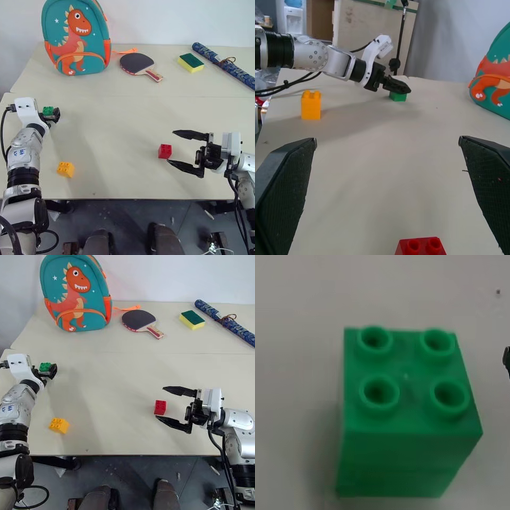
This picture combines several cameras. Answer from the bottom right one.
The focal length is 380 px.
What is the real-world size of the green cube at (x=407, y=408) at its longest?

4.9 cm.

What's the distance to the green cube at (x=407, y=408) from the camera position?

9.2 cm.

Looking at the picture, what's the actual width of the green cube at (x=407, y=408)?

3.3 cm.

